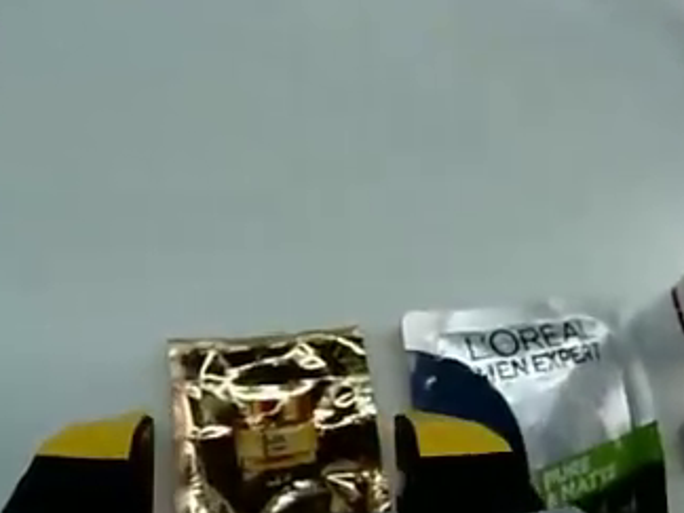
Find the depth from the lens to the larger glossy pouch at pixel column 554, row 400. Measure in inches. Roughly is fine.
approximately 6in
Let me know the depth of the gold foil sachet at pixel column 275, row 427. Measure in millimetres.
approximately 128mm
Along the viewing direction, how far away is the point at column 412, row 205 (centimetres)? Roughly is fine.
approximately 18cm
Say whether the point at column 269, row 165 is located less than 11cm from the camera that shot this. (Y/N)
N
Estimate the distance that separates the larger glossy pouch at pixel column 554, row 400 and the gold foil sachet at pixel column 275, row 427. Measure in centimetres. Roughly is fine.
approximately 10cm
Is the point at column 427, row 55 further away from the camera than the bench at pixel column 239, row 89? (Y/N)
Y
